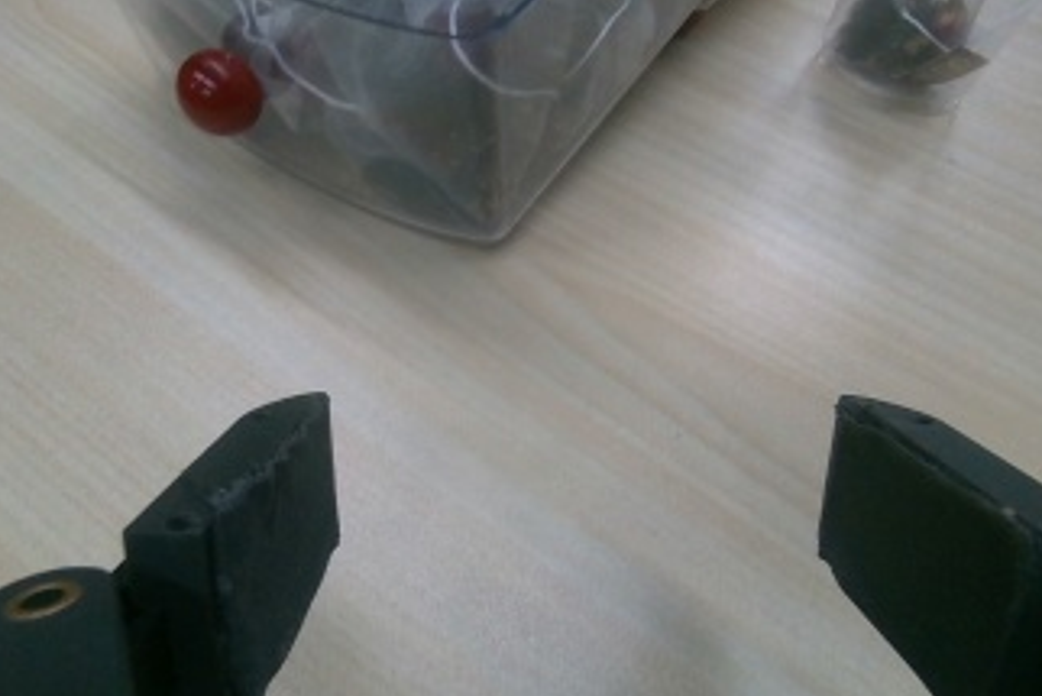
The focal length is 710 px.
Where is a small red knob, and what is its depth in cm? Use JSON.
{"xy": [221, 95], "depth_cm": 14.5}
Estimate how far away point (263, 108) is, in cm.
16.1
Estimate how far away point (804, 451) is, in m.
0.151
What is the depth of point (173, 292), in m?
0.160
